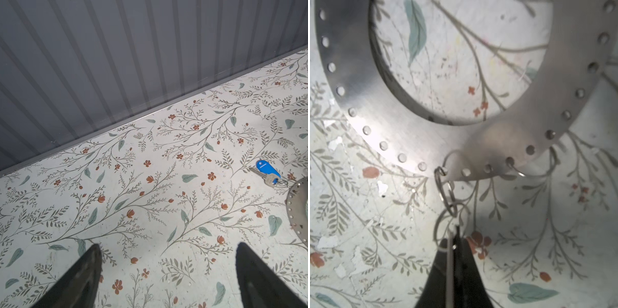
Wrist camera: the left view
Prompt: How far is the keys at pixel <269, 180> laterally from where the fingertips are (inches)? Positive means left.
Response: -7.6

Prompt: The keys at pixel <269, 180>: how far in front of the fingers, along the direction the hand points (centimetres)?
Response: 20.4

